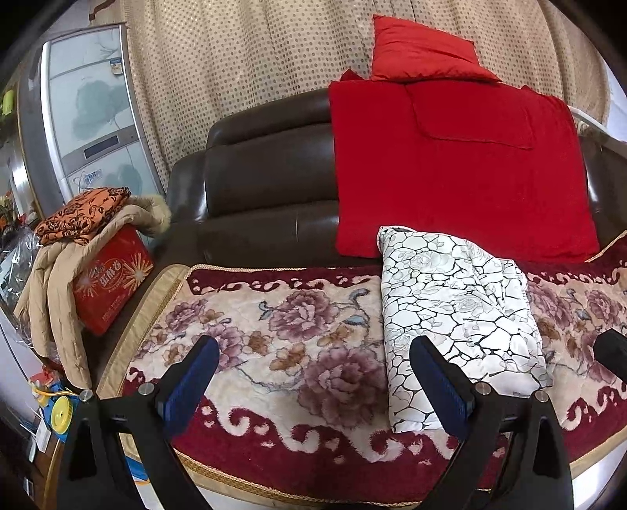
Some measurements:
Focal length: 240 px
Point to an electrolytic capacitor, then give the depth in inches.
no electrolytic capacitor visible

More than 30 in between the camera and the red gift box? (Y/N)
N

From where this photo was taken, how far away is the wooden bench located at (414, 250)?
can't see any wooden bench

